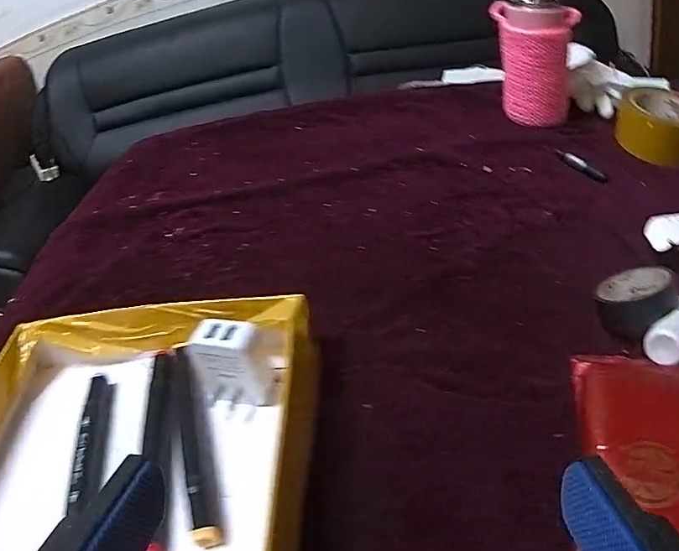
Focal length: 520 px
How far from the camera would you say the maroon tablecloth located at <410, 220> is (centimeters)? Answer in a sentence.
The distance between the lens and the maroon tablecloth located at <410, 220> is 43.9 cm.
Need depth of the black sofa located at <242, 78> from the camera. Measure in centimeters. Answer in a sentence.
From where the picture was taken, the black sofa located at <242, 78> is about 144.3 cm away.
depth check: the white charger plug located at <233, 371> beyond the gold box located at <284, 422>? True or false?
true
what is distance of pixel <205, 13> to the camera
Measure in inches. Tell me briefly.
Looking through the camera, pixel <205, 13> is about 56.5 in away.
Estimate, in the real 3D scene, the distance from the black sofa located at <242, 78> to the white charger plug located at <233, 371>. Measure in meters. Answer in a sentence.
The estimated distance from the white charger plug located at <233, 371> to the black sofa located at <242, 78> is 1.345 m.
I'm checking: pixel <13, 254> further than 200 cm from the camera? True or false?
false
